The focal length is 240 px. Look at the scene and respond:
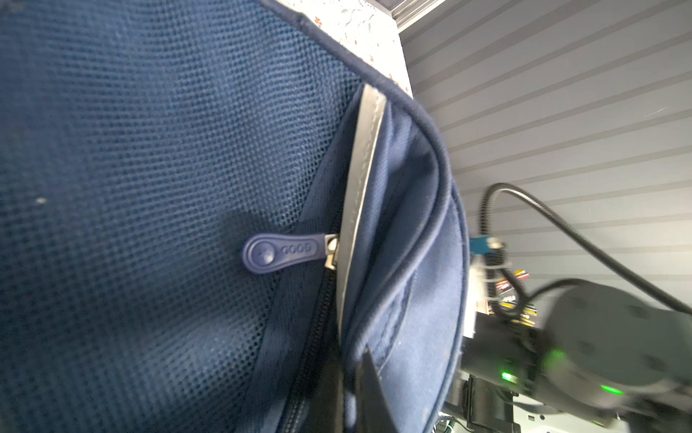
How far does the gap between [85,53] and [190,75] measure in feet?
0.072

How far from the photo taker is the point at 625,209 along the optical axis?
0.488 meters

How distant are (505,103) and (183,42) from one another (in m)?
0.667

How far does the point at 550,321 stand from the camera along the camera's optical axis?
0.569ft

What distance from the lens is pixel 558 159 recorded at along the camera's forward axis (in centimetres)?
52.8

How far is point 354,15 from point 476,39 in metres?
0.308

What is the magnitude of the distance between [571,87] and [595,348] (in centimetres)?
55.2

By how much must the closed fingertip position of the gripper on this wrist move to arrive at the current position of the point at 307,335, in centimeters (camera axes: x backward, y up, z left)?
(-0.6, 0.5, 1.5)

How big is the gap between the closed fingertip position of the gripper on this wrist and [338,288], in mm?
25

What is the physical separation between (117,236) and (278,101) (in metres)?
0.059

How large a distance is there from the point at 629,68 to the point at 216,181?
0.703m

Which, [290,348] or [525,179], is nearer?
[290,348]

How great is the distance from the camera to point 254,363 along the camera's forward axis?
0.316 ft

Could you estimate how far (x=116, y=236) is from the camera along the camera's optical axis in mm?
62

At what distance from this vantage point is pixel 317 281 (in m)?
0.101

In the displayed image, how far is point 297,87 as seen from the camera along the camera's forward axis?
8.5 cm

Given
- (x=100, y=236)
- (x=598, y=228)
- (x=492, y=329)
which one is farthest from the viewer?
(x=598, y=228)

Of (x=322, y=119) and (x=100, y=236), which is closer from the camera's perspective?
(x=100, y=236)

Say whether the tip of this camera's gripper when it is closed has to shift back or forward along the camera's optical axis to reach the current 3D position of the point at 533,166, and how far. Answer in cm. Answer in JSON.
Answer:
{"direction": "forward", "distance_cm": 46.3}

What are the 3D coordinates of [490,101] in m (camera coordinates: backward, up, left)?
(-0.572, 0.254, -0.342)

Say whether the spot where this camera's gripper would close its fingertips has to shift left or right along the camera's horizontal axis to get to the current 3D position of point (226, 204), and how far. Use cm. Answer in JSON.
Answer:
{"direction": "left", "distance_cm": 3.7}

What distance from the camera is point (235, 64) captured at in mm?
77

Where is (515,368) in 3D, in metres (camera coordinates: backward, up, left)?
(-0.207, -0.121, -0.145)

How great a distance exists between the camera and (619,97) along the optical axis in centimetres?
45.4

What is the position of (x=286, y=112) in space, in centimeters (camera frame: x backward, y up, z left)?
(-8.4, 3.4, 2.1)

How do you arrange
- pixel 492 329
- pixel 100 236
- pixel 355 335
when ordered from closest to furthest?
pixel 100 236
pixel 355 335
pixel 492 329

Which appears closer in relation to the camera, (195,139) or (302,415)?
(195,139)
